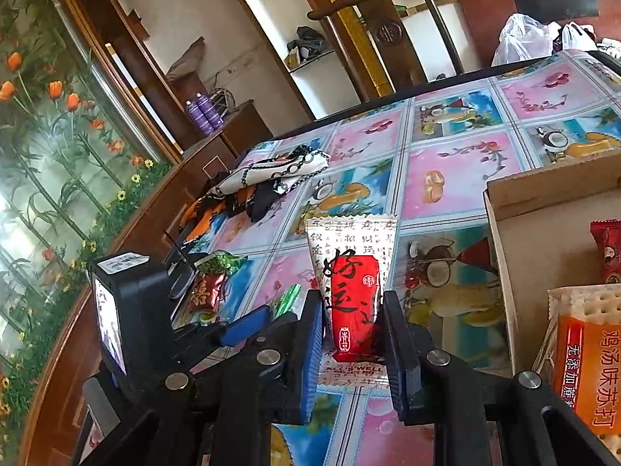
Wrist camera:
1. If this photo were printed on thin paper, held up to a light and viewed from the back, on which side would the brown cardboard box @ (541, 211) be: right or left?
left
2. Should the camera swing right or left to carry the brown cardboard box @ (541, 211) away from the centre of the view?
left
